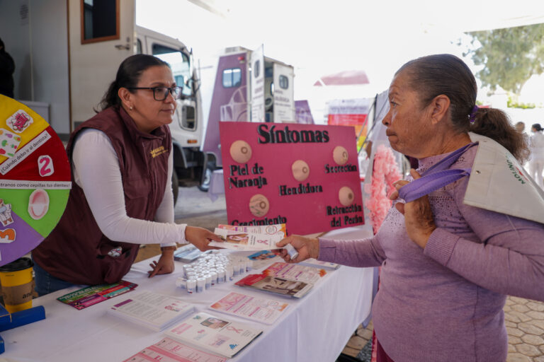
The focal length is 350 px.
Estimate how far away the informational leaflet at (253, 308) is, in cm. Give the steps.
Endpoints: (209, 307), (288, 304)
Physical size ≈ 27.9 cm
Apparent size = √((288 − 209)² + (307 − 304)²) = 79 px
Distance = focal length × physical size / apparent size = 350 × 27.9 / 79 = 123.6 cm
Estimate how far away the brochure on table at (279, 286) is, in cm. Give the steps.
Endpoints: (241, 279), (308, 292)
Physical size ≈ 27.7 cm
Apparent size = √((308 − 241)² + (292 − 279)²) = 68 px
Distance = focal length × physical size / apparent size = 350 × 27.7 / 68 = 142.6 cm
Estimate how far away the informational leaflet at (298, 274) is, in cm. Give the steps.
Endpoints: (267, 267), (323, 276)
Physical size ≈ 25.6 cm
Apparent size = √((323 − 267)² + (276 − 267)²) = 57 px
Distance = focal length × physical size / apparent size = 350 × 25.6 / 57 = 157.2 cm
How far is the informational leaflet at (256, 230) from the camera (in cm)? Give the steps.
Endpoints: (218, 228), (286, 228)
Physical size ≈ 27.5 cm
Apparent size = 286 − 218 = 68 px
Distance = focal length × physical size / apparent size = 350 × 27.5 / 68 = 141.5 cm
